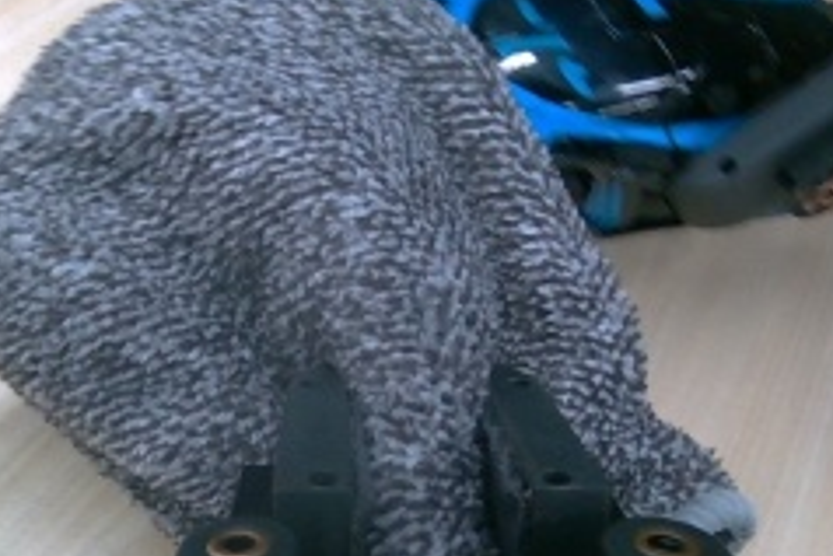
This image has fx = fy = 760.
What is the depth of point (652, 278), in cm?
21.3
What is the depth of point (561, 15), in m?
0.15
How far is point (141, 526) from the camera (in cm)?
15.6
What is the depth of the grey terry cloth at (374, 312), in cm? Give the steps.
True size ≈ 7.1 cm
Endpoints: (146, 502), (546, 169)
Size in pixels = √((546 - 146)² + (502 - 169)²) = 520 px
Distance = focal length · true size / size in pixels = 760 · 7.1 / 520 = 10.4 cm
